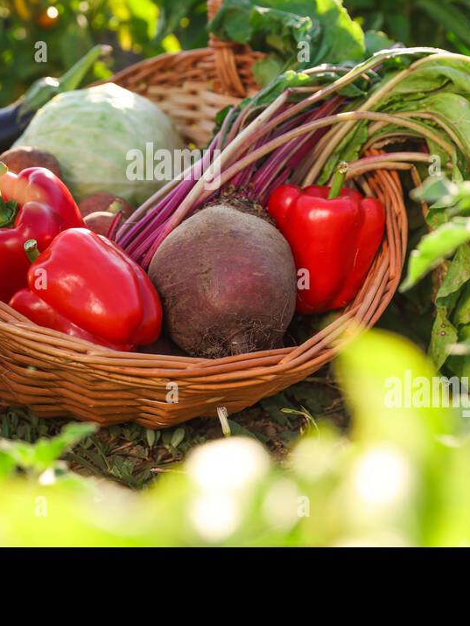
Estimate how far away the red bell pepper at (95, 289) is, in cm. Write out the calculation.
Edge pixels: (29, 267), (162, 311)
True span ≈ 28.9 cm
Apparent span = sqrt((162 - 29)^2 + (311 - 267)^2) = 140 px
Focal length ≈ 990 px
Depth = focal length * true span / apparent span = 990 * 28.9 / 140 = 204.4 cm
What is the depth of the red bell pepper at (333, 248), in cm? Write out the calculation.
Edge pixels: (292, 184), (330, 311)
True span ≈ 29.4 cm
Apparent span = sqrt((330 - 292)^2 + (311 - 184)^2) = 133 px
Depth = focal length * true span / apparent span = 990 * 29.4 / 133 = 218.8 cm
